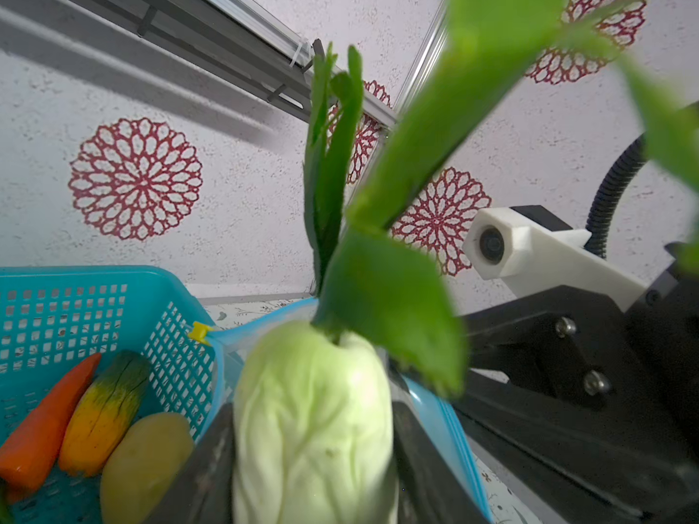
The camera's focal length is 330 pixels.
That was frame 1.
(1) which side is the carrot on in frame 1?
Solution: Left.
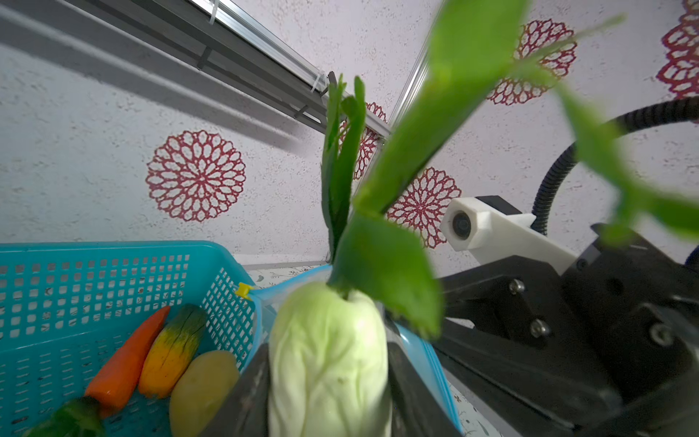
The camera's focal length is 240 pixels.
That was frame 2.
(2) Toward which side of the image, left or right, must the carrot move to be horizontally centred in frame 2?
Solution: Right.
